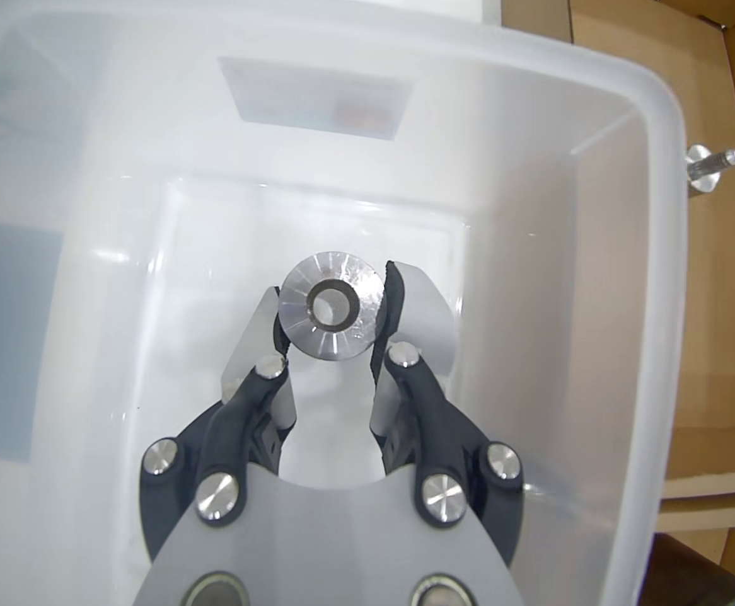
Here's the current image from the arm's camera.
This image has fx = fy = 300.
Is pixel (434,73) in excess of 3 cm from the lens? Yes
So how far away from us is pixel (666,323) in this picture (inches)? 3.0 in
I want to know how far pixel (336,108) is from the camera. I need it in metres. 0.098 m
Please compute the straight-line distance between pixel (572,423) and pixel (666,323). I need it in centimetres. 3.9 cm
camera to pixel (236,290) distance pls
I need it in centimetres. 15.7 cm
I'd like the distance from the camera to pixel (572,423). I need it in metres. 0.095 m
